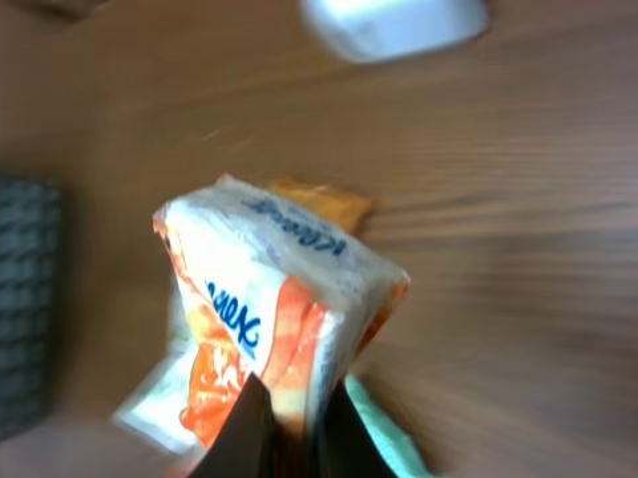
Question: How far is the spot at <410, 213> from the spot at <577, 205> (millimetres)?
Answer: about 96 millimetres

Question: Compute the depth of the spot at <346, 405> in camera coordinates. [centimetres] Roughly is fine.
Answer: about 7 centimetres

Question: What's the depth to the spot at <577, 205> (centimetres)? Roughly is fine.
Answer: about 24 centimetres

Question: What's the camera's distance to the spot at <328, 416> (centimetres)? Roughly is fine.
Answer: about 7 centimetres

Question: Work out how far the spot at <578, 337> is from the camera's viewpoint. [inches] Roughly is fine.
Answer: about 9 inches

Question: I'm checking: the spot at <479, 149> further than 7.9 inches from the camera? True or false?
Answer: true

